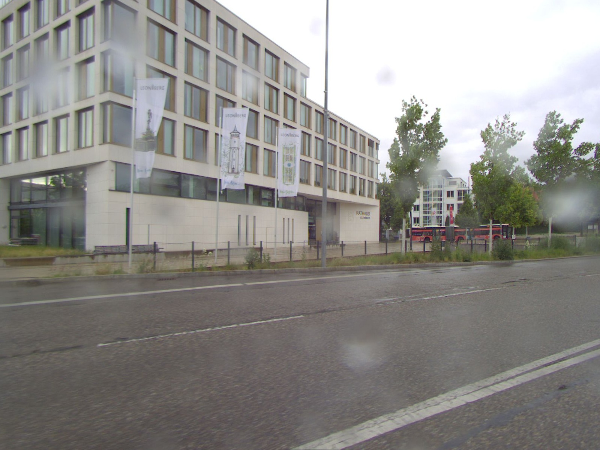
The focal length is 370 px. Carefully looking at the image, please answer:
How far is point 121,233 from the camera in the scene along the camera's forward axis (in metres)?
25.4

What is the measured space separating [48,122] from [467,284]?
104 feet

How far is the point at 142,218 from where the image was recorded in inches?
1048

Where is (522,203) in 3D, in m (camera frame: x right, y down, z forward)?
(23.23, -2.20, 37.43)

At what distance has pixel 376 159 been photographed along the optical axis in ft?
207

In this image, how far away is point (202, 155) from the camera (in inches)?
1247

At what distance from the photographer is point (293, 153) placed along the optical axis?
2277cm

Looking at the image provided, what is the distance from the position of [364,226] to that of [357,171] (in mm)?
9452

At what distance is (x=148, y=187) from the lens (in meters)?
27.3

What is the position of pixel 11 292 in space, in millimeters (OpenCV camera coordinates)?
(-6009, 1356, 7989)

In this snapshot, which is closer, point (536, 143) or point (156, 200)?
point (536, 143)

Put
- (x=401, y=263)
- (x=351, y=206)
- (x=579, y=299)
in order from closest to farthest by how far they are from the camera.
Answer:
(x=579, y=299), (x=401, y=263), (x=351, y=206)

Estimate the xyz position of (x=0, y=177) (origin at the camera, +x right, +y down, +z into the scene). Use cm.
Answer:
(-2678, -404, 3444)

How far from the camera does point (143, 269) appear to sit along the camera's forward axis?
11.3 meters

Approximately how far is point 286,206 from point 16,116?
25680mm

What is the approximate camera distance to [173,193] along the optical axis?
28.8 metres

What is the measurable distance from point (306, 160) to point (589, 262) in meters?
34.0

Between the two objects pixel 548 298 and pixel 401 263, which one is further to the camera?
pixel 401 263

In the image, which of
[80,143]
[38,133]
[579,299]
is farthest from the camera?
[38,133]

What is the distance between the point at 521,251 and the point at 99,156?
25560 millimetres

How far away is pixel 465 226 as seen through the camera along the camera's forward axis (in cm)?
6474

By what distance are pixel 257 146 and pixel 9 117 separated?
68.7 feet

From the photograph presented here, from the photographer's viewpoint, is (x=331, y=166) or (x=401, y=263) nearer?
(x=401, y=263)
